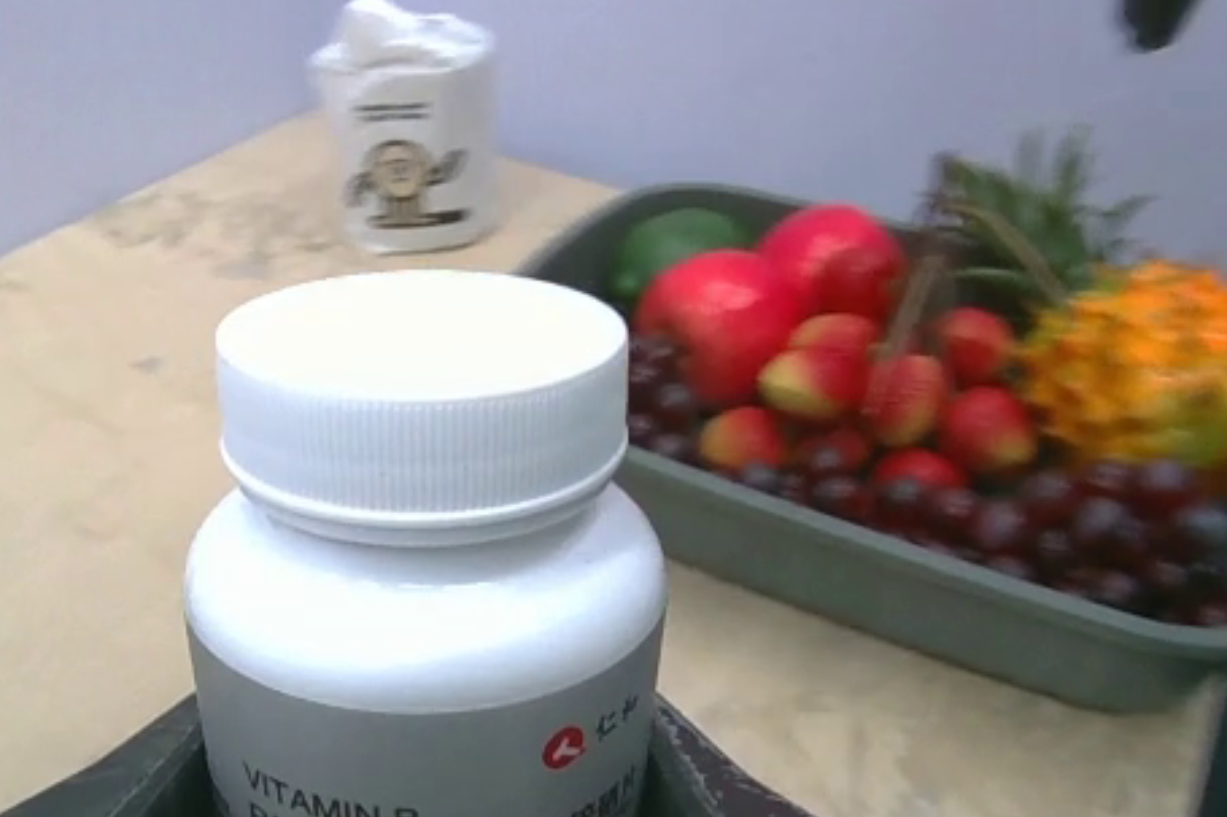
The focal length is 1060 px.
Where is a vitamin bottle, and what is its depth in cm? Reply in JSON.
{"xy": [427, 586], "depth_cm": 9.1}
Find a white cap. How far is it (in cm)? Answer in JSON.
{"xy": [408, 397], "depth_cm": 8.3}
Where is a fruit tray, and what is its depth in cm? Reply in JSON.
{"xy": [1085, 653], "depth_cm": 36.7}
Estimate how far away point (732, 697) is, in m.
0.403
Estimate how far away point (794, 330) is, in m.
0.487
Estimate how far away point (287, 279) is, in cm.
64.4
